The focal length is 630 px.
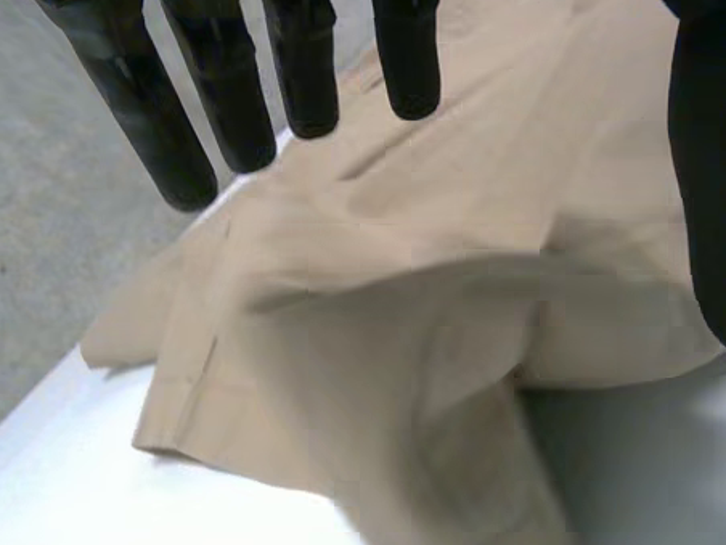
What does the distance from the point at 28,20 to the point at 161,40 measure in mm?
121

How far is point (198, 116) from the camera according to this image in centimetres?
71.9

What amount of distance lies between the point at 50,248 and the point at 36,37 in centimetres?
20.3

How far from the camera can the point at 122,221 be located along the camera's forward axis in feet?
2.276

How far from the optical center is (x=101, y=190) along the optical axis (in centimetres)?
68.1

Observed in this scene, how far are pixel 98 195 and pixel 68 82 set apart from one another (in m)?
0.112

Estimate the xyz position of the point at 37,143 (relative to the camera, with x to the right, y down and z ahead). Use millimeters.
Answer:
(-319, -126, 651)

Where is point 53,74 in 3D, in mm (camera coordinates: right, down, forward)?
(-302, -193, 652)

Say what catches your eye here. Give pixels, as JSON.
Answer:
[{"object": "shorts", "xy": [428, 285]}]

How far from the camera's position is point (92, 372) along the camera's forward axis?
22.06 inches

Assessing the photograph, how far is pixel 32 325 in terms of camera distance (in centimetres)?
66.3

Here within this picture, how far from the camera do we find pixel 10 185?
644mm

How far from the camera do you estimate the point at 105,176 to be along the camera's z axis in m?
0.682

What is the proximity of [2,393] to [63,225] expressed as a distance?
18.0cm

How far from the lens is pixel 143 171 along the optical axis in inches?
27.46
